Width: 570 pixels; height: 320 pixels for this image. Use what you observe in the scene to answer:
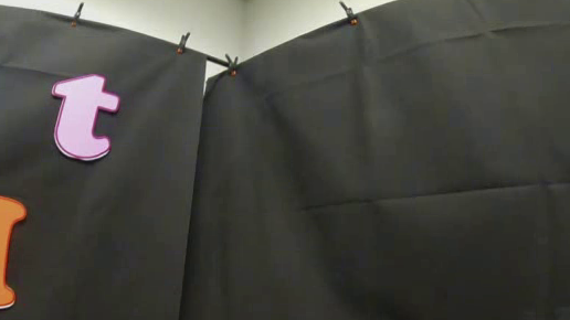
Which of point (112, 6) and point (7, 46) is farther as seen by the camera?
point (112, 6)

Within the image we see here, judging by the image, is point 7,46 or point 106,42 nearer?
point 7,46

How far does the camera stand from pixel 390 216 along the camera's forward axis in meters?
0.66

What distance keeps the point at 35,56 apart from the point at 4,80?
0.13 m

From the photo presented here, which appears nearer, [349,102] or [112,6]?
[349,102]

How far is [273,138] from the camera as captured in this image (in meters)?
0.99

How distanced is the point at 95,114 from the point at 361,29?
768mm

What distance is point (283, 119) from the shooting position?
983 millimetres

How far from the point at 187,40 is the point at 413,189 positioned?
1.00 m

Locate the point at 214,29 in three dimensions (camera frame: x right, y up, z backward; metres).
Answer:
(-0.424, 1.078, -2.345)

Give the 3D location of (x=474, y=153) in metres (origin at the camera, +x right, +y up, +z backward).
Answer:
(0.351, 0.033, -0.582)

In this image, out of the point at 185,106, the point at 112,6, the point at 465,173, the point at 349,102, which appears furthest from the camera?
the point at 112,6

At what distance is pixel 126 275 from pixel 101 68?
27.19 inches

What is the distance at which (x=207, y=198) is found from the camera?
1.04m

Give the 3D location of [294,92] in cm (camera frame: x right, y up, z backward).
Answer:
(3.4, 21.9, -99.3)

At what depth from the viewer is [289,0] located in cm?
221.4

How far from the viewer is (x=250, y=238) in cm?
90.0

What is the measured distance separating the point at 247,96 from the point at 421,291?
85.2cm

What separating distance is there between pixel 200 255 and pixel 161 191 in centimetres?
23.7

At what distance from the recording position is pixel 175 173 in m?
0.99

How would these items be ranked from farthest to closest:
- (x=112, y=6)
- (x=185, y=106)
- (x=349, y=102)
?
(x=112, y=6) > (x=185, y=106) > (x=349, y=102)

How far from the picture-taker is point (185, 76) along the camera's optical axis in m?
1.15

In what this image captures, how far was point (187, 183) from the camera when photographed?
3.292 feet
